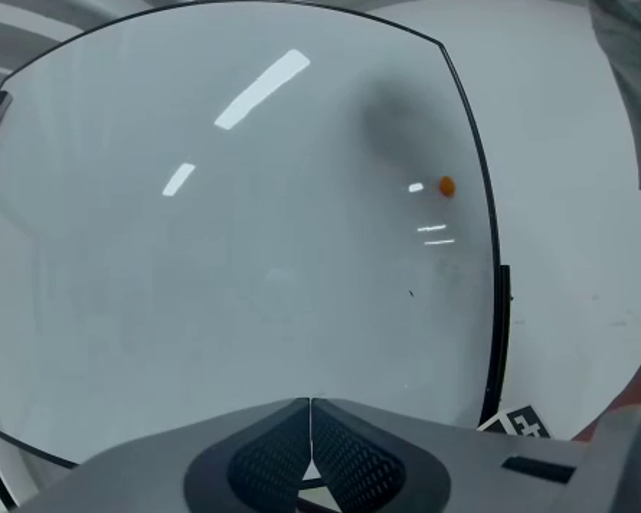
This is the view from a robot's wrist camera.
Distance of the board @ (218,239) from the lens?
23.4 centimeters
Figure out whether point (406,188) or point (262,316) is nearer the camera.
point (262,316)
how far away is point (499,219) from the camera in this shot
33.8 centimeters
How far is the board @ (218,239) from point (274,97)?
21.5 centimeters
between point (412,358) and point (195,368) which is further from camera
point (412,358)
I want to know how far point (366,457) is from the camera.
5.6 centimeters
For this image, is point (274,97) less than 40 centimeters away from the camera?
yes
